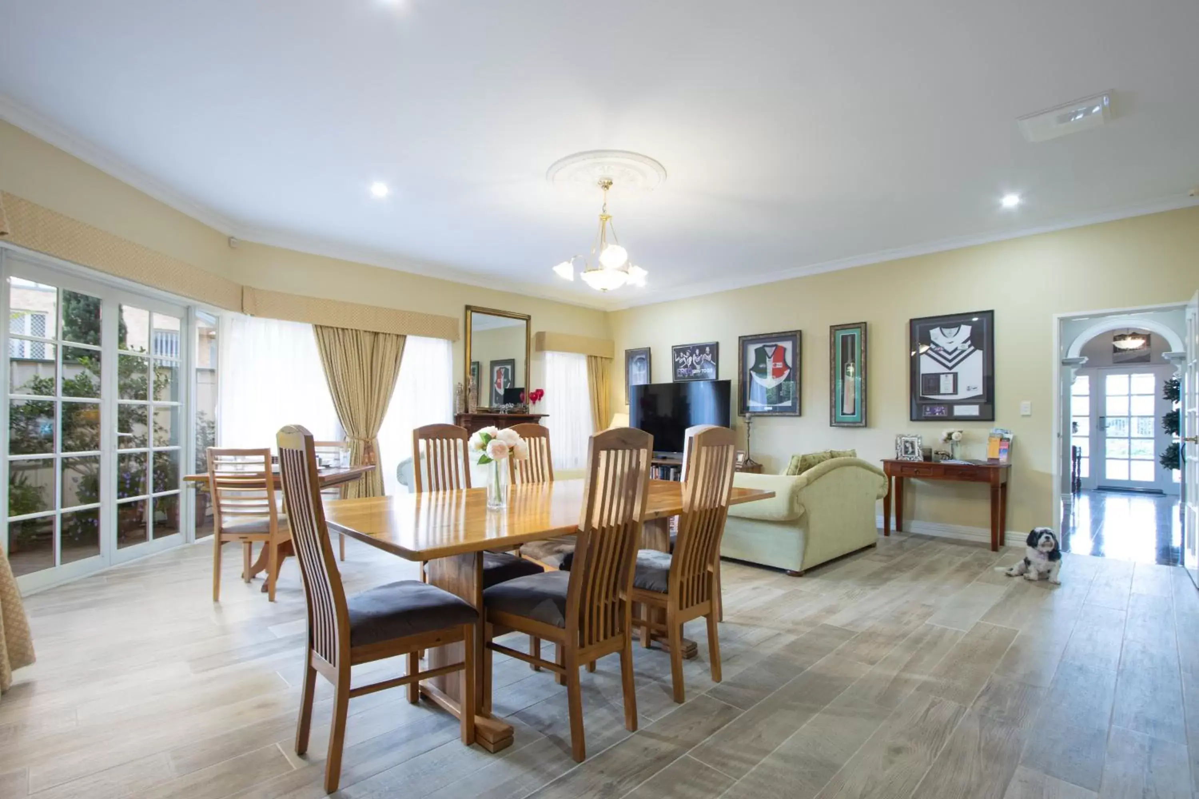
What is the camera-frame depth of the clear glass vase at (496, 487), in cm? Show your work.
Opposite edges: (499, 459), (496, 510)
Actual span parallel to the image plane: about 20.0 cm
Apparent span = sqrt((499 - 496)^2 + (510 - 459)^2) = 51 px
Focal length: about 610 px
Depth = focal length * actual span / apparent span = 610 * 20.0 / 51 = 239.2 cm
